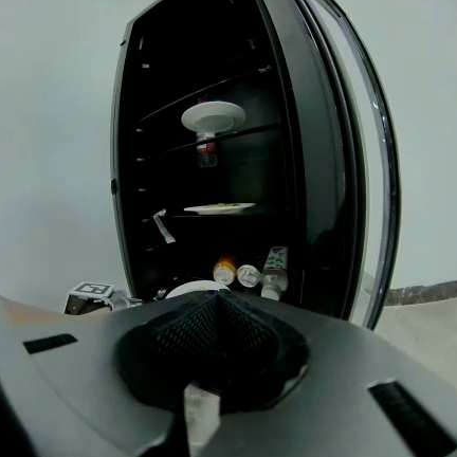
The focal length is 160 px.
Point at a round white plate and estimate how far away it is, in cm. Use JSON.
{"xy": [204, 209], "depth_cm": 28.8}
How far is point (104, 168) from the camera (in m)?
0.526
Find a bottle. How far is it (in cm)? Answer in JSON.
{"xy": [225, 268], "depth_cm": 39.1}
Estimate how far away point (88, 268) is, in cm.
45.9
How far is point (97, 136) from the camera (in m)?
0.493
